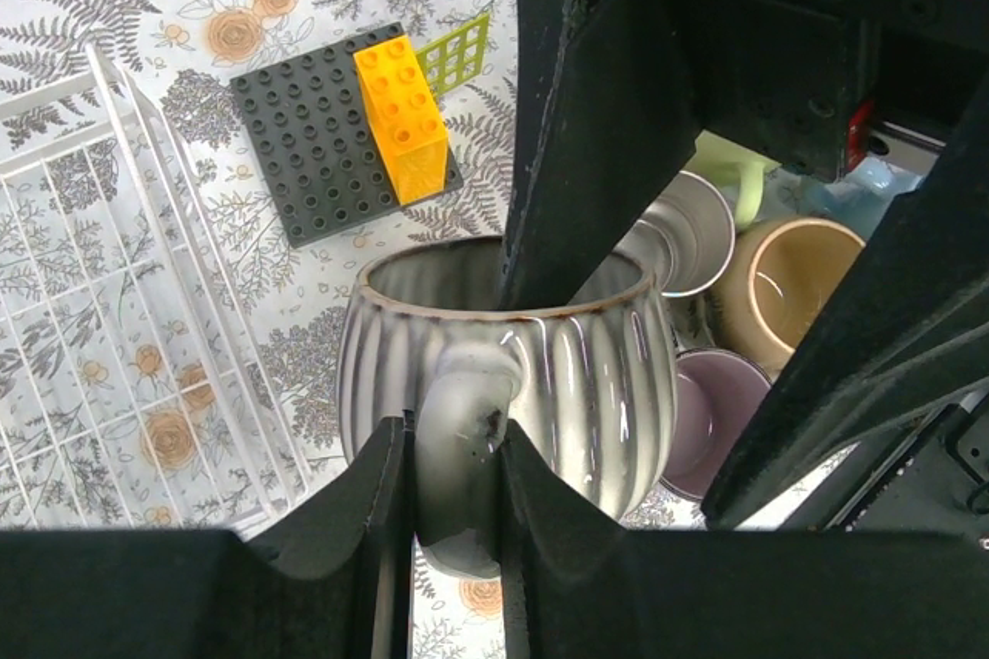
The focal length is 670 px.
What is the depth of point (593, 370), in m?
0.155
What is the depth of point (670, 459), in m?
0.440
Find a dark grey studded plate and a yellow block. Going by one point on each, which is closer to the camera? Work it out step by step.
Dark grey studded plate: pixel (298, 96), depth ~ 46.3 cm
Yellow block: pixel (402, 111), depth ~ 36.5 cm
Depths: 36.5 < 46.3
Answer: yellow block
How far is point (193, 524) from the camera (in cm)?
44.1
